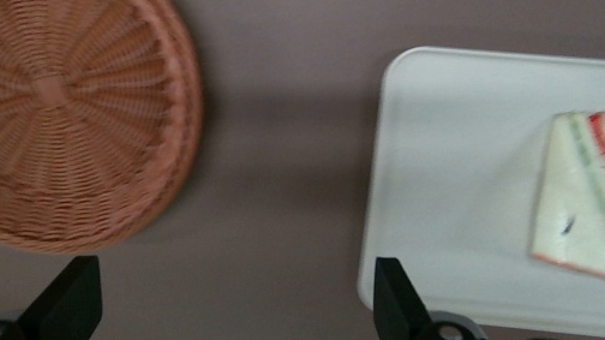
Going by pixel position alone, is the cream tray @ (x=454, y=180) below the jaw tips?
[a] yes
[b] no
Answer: b
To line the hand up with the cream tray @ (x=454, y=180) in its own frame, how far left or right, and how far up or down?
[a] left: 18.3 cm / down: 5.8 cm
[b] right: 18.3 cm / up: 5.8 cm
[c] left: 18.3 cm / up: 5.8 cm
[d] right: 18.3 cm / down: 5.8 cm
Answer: d
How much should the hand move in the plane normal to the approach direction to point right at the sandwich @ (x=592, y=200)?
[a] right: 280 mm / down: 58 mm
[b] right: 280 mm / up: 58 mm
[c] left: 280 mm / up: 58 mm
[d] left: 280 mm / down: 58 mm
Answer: a
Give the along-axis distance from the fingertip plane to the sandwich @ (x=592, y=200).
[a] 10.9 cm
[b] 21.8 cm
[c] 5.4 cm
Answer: b
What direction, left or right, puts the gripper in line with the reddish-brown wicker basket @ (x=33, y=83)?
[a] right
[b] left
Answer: b
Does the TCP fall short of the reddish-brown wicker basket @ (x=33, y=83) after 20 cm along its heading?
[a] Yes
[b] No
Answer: a
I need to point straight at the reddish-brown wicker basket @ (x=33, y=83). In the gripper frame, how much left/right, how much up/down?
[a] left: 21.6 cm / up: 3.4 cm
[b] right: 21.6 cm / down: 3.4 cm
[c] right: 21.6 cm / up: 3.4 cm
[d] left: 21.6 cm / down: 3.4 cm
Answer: a
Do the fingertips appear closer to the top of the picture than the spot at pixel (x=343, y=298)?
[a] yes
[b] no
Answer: a
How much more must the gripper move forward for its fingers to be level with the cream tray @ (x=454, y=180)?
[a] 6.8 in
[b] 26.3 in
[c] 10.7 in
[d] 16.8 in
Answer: c
